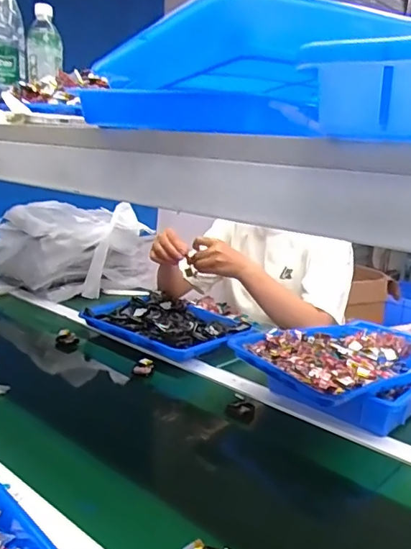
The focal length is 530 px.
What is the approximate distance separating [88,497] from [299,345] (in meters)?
1.202

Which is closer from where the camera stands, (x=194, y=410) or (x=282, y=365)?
(x=282, y=365)

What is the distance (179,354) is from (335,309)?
372mm

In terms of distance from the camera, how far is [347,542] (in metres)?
1.089

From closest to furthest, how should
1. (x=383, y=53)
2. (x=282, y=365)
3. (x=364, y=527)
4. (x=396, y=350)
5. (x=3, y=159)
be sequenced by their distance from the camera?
(x=383, y=53), (x=3, y=159), (x=282, y=365), (x=396, y=350), (x=364, y=527)

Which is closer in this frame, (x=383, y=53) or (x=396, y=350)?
(x=383, y=53)

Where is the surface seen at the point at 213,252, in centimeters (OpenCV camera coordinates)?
(1.6, -4.1, 102.8)

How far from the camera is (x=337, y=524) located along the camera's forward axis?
1.095 meters

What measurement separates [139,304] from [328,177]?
857 millimetres

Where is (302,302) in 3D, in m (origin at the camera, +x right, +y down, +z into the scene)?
(0.200, 0.059, 1.080)

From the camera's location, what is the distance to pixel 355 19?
338 millimetres

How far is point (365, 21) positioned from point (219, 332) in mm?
750

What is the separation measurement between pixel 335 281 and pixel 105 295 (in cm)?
60.7

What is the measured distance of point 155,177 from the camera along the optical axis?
386mm

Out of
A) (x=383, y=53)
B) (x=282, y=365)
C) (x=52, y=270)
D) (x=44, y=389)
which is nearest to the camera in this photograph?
(x=383, y=53)

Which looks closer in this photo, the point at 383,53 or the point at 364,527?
the point at 383,53

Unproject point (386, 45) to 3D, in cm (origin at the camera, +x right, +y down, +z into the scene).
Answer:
(8.3, -10.4, 24.6)

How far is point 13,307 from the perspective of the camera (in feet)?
4.721

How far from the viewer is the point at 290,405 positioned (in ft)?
2.713

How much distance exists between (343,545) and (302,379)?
58.2 centimetres

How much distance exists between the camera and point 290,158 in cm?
31.5

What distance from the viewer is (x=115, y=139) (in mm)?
445

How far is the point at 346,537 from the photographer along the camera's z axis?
1.090 meters
